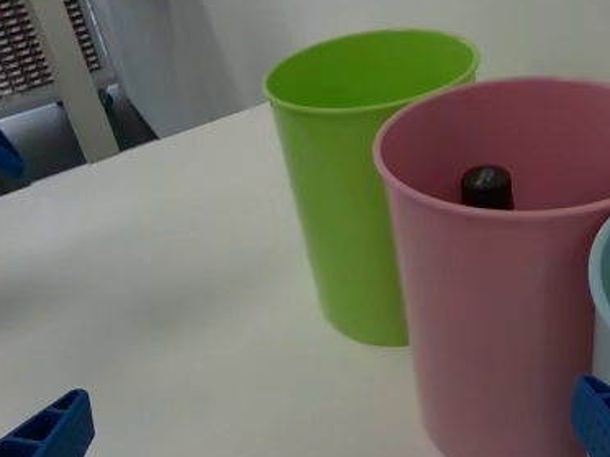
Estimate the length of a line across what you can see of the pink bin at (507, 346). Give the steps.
True span ≈ 26.7 cm
Edges: (436, 446), (551, 79)
Span in pixels = sqrt((551 - 436)^2 + (446 - 79)^2) = 385 px
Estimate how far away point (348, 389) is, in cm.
53.5
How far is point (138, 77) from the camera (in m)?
2.465
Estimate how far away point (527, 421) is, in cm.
38.8
